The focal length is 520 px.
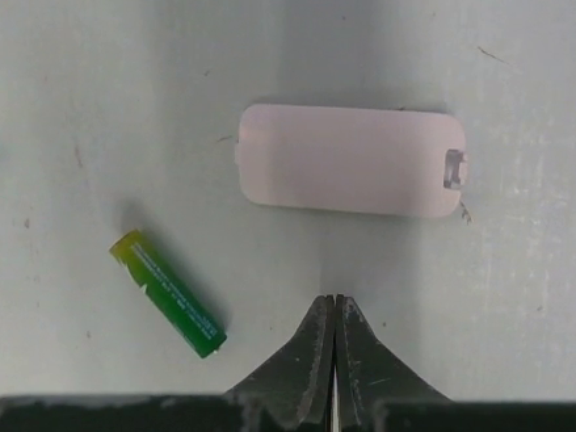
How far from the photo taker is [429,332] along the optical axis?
147mm

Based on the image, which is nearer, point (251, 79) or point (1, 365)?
point (251, 79)

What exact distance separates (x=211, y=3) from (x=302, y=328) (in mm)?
88

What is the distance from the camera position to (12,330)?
0.586 ft

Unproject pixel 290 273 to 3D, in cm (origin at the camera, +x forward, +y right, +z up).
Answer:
(15.3, 0.1, -1.7)

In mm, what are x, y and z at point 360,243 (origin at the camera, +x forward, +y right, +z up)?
(146, 21, -8)

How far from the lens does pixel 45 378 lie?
0.181 m

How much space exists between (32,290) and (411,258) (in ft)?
0.402

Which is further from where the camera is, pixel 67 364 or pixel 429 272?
pixel 67 364

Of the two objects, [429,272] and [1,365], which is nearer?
[429,272]

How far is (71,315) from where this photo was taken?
0.565 feet

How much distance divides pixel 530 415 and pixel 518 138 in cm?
11.4

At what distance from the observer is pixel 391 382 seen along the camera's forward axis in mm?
83

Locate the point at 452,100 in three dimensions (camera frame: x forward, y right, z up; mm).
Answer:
(132, 43, 30)

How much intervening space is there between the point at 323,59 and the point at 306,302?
0.069 metres

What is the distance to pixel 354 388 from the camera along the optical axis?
81 mm

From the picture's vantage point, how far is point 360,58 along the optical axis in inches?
5.34

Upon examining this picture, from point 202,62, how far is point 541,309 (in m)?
0.117

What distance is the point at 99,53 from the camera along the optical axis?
151mm

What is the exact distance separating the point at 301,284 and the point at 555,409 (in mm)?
122

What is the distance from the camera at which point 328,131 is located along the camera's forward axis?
14.1cm
